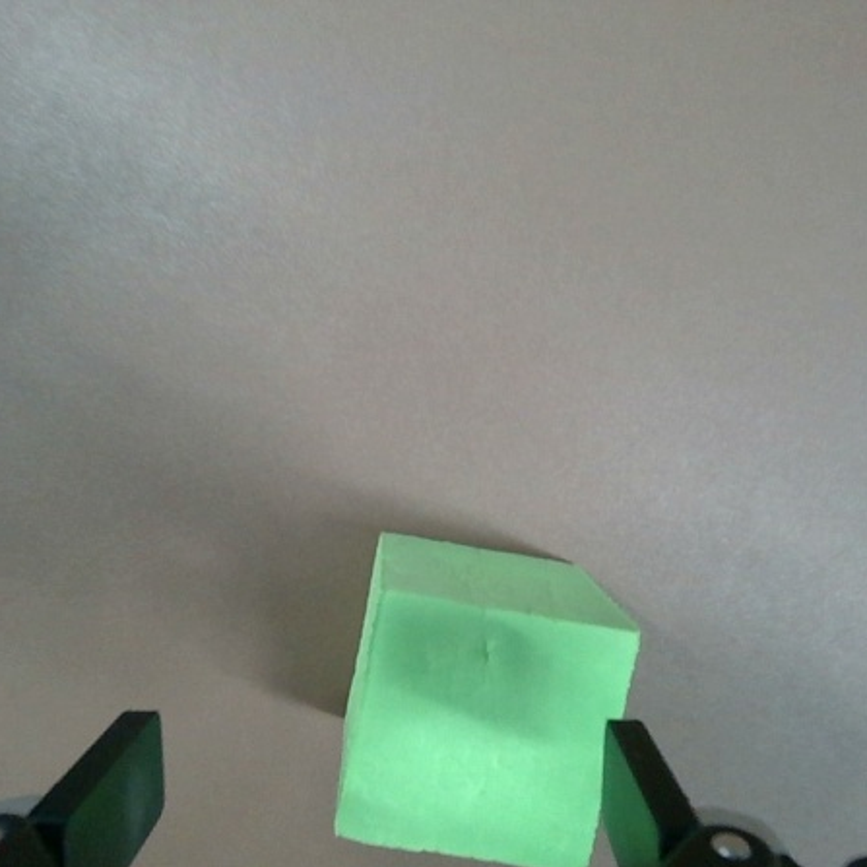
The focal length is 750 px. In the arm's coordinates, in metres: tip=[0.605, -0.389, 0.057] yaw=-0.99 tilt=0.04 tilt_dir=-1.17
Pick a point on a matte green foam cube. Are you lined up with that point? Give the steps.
Matte green foam cube: pixel (495, 660)
Spot straight below the gripper: (384, 751)
Error right in the image: about 0.025 m
Error up in the image: about 0.021 m
Image right, in the arm's axes = (cos(yaw), sin(yaw)) = (cos(-0.99), sin(-0.99)) = (0.549, -0.836)
Image up, in the arm's axes = (-sin(yaw), cos(yaw)) = (0.836, 0.549)
Move = error right * image right + error up * image up = 0.025 * (0.549, -0.836) + 0.021 * (0.836, 0.549) = (0.031, -0.009) m
New position = tip + move = (0.605, -0.389) + (0.031, -0.009) = (0.636, -0.398) m
Distance to move = sqrt(0.031^2 + (-0.009)^2) = 0.032 m
Lined up (within 0.02 m)? 0.032 >= 0.02, so no
